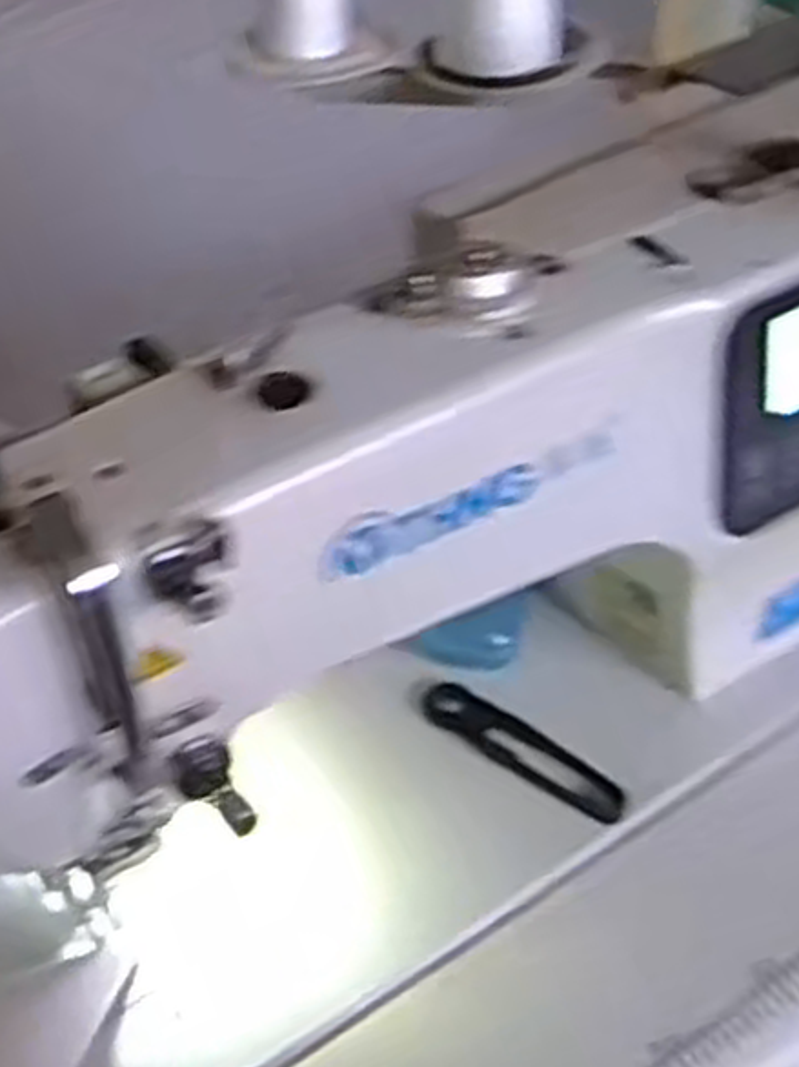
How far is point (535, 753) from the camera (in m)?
0.617
